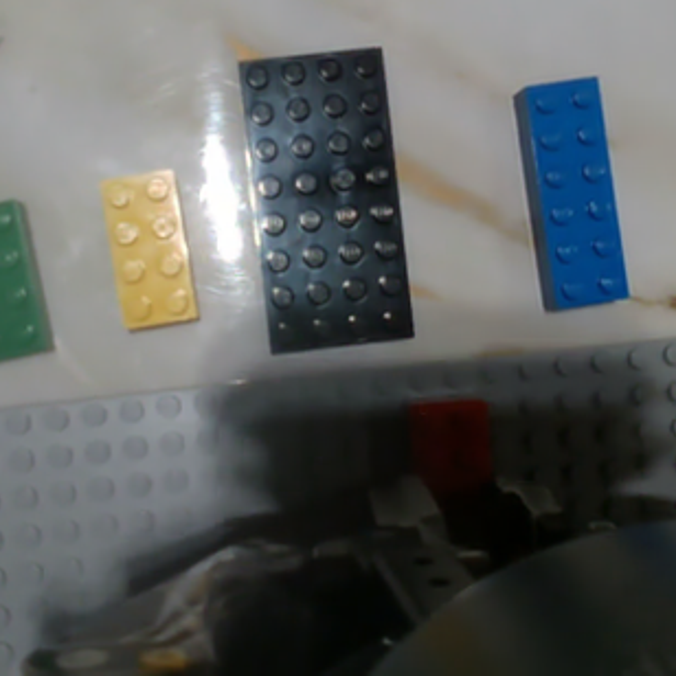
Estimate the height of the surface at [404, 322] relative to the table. ~0.0 in
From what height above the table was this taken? ~8.6 in
